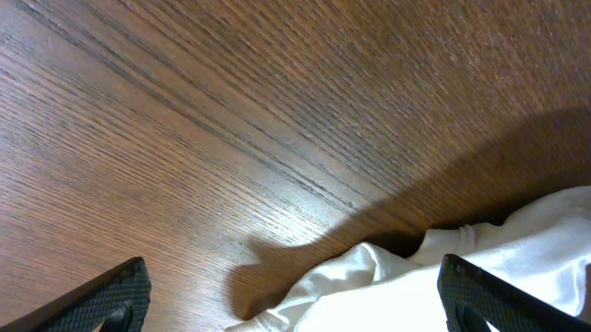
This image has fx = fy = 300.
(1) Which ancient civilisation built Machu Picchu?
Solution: The Inca
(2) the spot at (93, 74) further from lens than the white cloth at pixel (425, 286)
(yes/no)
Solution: no
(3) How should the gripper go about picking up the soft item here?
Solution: Pinch a raised fold of the cloth gently and lift it slowly so it doesn't slip or snag.
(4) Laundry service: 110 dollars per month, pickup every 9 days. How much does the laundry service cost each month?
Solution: The laundry service costs 110 dollars per month.
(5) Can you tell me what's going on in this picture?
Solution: A rumpled white cloth lies on a dark brown wood-grain surface, with the dark tips of a gripper showing at the bottom corners.
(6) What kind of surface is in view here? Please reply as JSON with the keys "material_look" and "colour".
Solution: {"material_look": "wood grain", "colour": "dark brown"}
